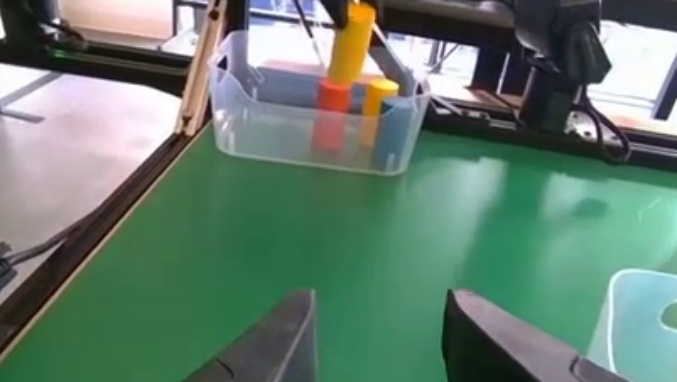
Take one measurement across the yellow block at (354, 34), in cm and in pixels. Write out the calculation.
Physical size: about 6.9 cm
Endpoints: (338, 83), (365, 4)
Size in the image = sqrt((365 - 338)^2 + (83 - 4)^2) = 83 px
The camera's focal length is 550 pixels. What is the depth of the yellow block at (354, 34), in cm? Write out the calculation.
Depth = focal length * physical size / size in the image = 550 * 6.9 / 83 = 45.7 cm
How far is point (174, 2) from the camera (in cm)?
322.1
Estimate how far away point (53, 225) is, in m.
1.75
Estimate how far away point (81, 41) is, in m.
0.65
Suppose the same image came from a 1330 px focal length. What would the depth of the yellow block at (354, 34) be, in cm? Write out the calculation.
Depth = focal length * physical size / size in the image = 1330 * 6.9 / 83 = 110.6 cm
